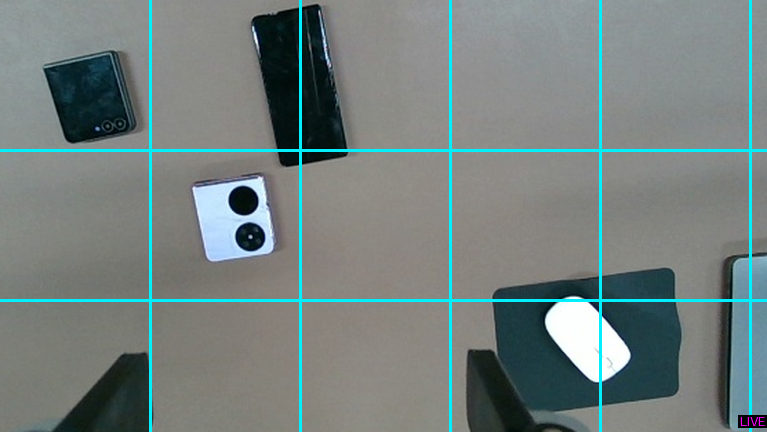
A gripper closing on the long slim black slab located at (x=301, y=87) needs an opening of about 7.2 cm.
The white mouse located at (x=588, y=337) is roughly 5.8 cm across.
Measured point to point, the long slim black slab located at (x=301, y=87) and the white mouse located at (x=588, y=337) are 41.4 cm apart.
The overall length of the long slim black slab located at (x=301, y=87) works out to 15.6 cm.
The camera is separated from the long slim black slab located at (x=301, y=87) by 54.6 cm.
